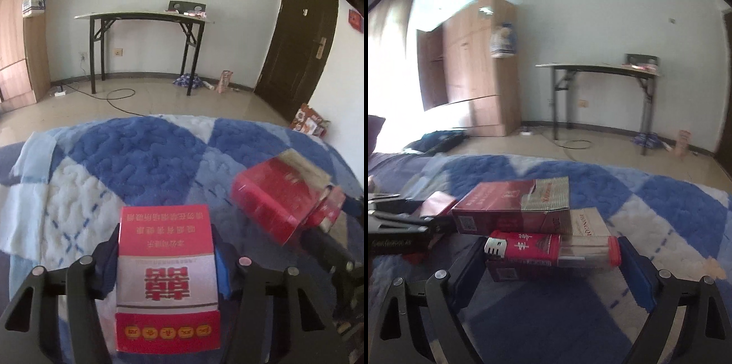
**Which is more close to camera, the point at column 163, row 91 or the dark red pack near column 278, row 195?**
The dark red pack near column 278, row 195

**Which is more close to camera, the point at column 128, row 309 or the point at column 125, row 130?**
The point at column 128, row 309

**Which is more close to camera, the point at column 288, row 79 or the point at column 241, row 94?**
The point at column 288, row 79

**Which is more close to camera, the point at column 59, row 103 or the point at column 238, row 74?**
The point at column 59, row 103

